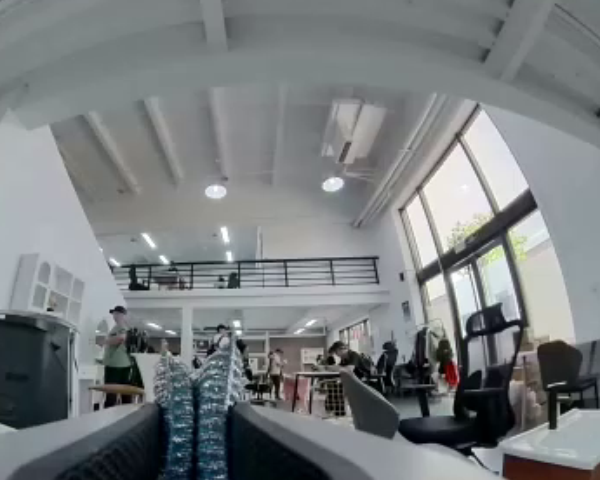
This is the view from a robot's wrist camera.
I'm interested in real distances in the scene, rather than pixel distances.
How far is point (204, 242) away from point (433, 153)?
Answer: 4.90 m
How far is point (305, 152) away from point (393, 306)?
Answer: 3.72 m
How far is point (155, 310) away from point (160, 209)?
Answer: 2.40 m
Which of these two is further from the camera: point (305, 152), point (433, 153)?
Answer: point (305, 152)
I want the one farther from the camera, point (204, 242) or point (155, 310).
Answer: point (204, 242)
What's the range from the camera to point (393, 306)?
Answer: 5.84 m
